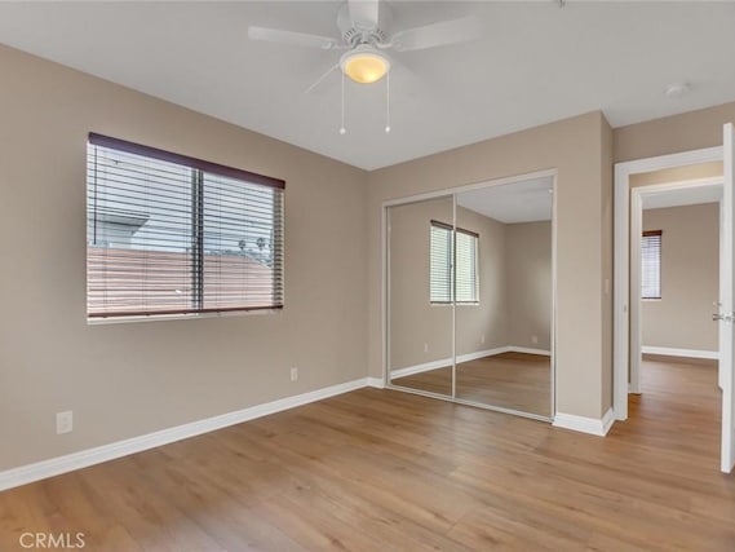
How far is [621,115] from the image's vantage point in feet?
10.6

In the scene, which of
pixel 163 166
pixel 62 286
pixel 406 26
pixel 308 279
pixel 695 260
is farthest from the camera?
pixel 695 260

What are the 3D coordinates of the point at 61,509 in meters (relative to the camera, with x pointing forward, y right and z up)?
(2.11, -1.62, -1.24)

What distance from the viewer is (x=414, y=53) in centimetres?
239

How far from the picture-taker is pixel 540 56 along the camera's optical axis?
2411mm

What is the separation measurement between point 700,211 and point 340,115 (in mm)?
6826

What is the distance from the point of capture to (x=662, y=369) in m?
5.73

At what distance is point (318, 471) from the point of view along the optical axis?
8.35 ft

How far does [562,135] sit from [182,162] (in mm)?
3152

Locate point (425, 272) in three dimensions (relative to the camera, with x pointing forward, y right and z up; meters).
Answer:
(4.65, 0.69, 0.05)

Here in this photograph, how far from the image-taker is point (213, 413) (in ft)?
10.9

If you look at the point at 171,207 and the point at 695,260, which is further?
the point at 695,260

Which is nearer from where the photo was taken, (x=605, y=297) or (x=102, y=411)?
(x=102, y=411)

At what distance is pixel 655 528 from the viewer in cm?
191

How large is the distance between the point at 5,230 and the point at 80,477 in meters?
1.57

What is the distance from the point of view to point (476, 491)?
226cm

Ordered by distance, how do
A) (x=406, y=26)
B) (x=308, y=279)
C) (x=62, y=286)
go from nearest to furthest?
(x=406, y=26)
(x=62, y=286)
(x=308, y=279)

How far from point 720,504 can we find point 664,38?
2609 millimetres

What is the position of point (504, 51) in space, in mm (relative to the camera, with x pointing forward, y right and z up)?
(2363, 825, 1355)

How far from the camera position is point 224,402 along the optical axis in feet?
11.1

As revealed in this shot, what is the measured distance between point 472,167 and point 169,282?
2951 millimetres

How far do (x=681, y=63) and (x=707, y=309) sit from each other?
19.0 feet

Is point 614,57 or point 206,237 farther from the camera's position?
point 206,237
